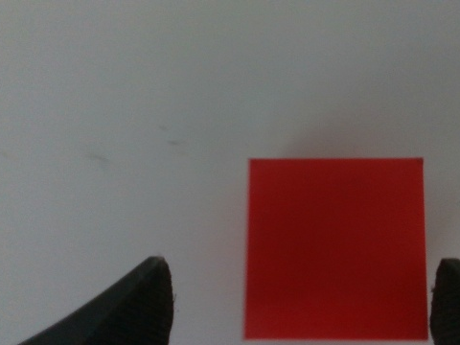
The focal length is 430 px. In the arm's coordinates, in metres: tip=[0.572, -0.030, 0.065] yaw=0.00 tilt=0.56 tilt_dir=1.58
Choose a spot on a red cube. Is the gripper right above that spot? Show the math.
Red cube: pixel (334, 246)
Spot straight below the gripper: (299, 291)
Offset right in the image ~ 0.010 m
Offset up in the image ~ 0.012 m
Image right, in the arm's axes = (cos(yaw), sin(yaw)) = (cos(0.00), sin(0.00)) = (1.000, 0.000)
Image up, in the arm's axes = (-sin(yaw), cos(yaw)) = (0.000, 1.000)
Move = offset right * image right + offset up * image up = 0.010 * (1.000, 0.000) + 0.012 * (0.000, 1.000) = (0.010, 0.012) m
Goal = tip + move = (0.572, -0.030) + (0.010, 0.012) = (0.582, -0.018) m
Distance to move = sqrt(0.010**2 + 0.012**2) = 0.016 m
Lined up (within 0.02 m)? 0.016 < 0.02, so yes
